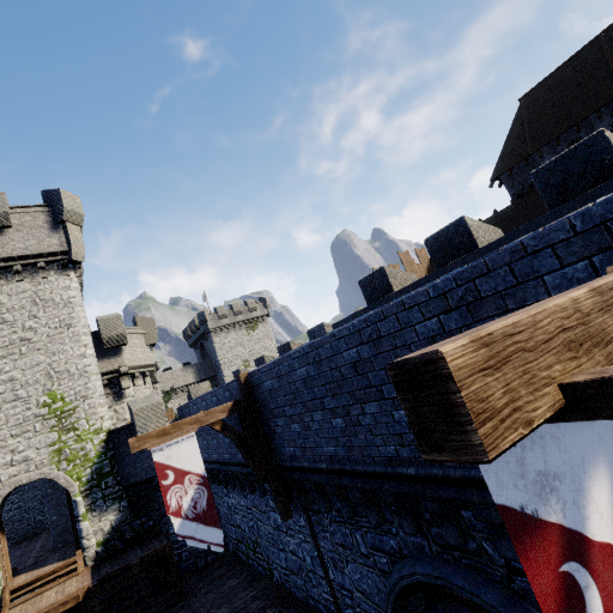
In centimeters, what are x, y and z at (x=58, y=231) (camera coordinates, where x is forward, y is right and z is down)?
(1918, -1299, -391)

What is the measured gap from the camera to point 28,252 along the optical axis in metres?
18.2

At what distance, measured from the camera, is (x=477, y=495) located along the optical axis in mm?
5520

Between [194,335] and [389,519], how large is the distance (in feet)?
182

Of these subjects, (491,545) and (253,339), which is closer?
(491,545)

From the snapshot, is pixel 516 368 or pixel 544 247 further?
pixel 544 247

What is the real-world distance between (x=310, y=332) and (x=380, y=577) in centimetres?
866

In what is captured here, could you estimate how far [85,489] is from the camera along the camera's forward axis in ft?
55.7

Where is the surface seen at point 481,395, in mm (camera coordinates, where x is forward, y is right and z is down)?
(1179, 516, 261)

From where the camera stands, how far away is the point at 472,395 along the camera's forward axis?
45.7 inches

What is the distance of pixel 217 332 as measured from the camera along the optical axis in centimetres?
5589

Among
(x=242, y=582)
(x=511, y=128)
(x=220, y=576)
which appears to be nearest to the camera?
(x=242, y=582)

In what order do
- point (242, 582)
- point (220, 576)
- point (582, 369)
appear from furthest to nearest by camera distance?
point (220, 576) > point (242, 582) > point (582, 369)

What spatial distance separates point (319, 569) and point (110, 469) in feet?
37.9

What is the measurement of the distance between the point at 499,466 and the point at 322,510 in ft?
29.9

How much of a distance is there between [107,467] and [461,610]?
1550cm

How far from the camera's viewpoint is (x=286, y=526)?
39.8 feet

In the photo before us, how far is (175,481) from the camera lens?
925 centimetres

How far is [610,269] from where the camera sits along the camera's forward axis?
2352 mm

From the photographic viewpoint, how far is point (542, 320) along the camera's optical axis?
1.47m

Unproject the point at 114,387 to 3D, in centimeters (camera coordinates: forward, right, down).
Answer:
(2288, -1165, 485)

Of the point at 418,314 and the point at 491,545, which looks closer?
the point at 418,314

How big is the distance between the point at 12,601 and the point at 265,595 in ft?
33.8
